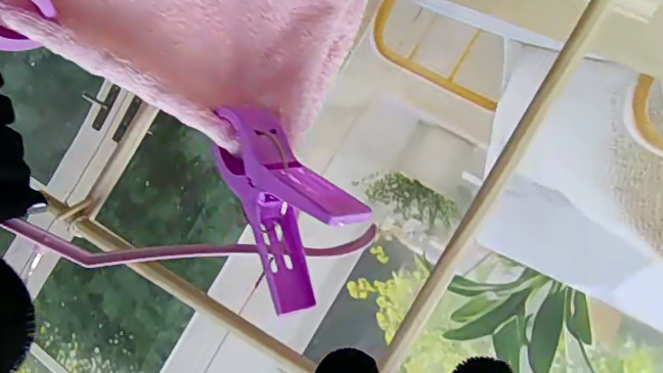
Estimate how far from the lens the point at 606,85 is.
0.651 m.
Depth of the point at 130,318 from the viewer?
0.661 m.
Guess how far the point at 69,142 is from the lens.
0.742 m.
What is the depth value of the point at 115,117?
0.740 m.
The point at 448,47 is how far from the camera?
0.693 m.
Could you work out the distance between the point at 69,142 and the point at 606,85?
0.646 m.
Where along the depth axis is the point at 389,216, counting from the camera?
0.658 m.
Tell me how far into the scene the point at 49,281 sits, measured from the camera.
0.686 m.
